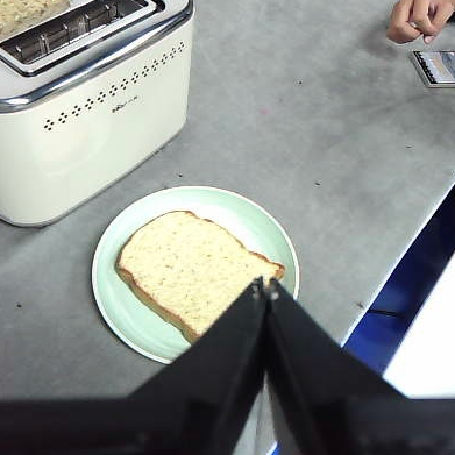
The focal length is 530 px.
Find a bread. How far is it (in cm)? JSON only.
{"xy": [182, 263], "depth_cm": 52.1}
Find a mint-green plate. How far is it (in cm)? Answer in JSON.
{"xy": [141, 328], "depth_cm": 48.6}
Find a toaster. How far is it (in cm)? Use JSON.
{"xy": [42, 115], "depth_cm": 42.1}
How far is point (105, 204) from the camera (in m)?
0.570
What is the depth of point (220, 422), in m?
0.073
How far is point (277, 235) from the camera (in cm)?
56.5
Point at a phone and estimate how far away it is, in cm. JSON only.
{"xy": [443, 69], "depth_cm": 82.6}
